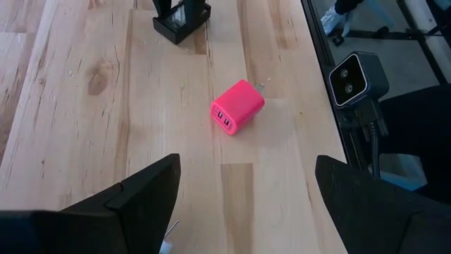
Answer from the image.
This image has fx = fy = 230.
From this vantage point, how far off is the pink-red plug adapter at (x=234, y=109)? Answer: Depth: 20.3cm.
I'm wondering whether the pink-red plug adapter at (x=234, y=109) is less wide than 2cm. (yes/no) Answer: No
